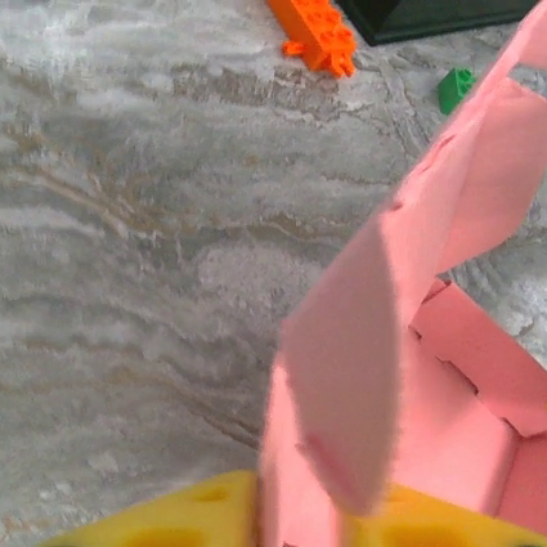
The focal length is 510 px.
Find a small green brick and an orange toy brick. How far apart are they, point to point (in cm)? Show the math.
Small green brick: at (457, 83), depth ~ 37.8 cm
Orange toy brick: at (321, 39), depth ~ 32.1 cm
Difference in the image plane ~ 10.7 cm
Depth difference = 37.8 - 32.1 = 5.7 cm
Total distance = sqrt(difference in the image plane**2 + depth difference**2) = sqrt(10.7**2 + 5.7**2) = 12.1 cm
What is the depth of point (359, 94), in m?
0.349
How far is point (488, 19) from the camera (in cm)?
47.0
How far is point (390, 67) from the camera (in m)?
0.379
